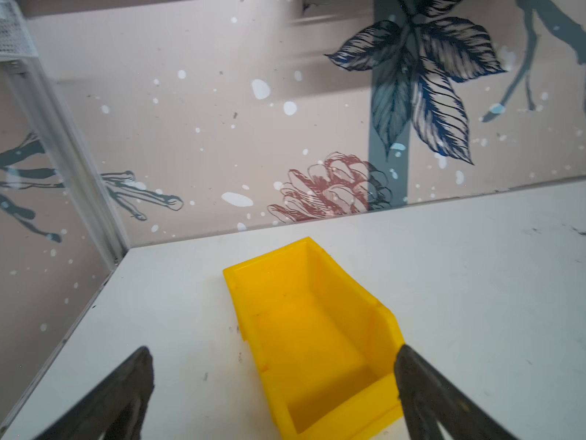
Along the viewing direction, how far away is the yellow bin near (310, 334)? 11.7 inches
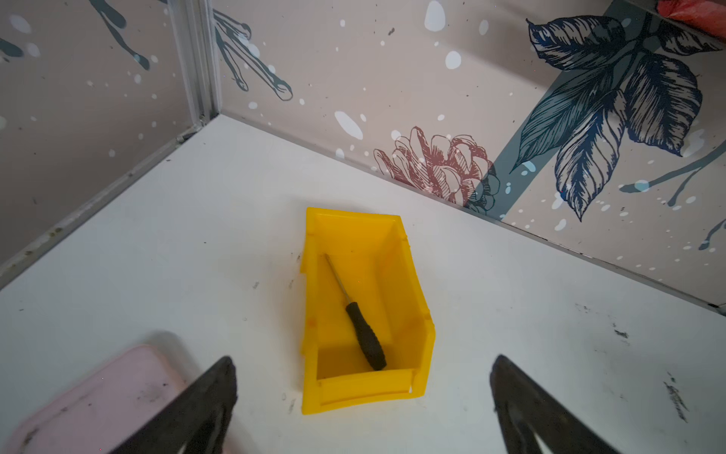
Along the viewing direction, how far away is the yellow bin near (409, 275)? 11.0 inches
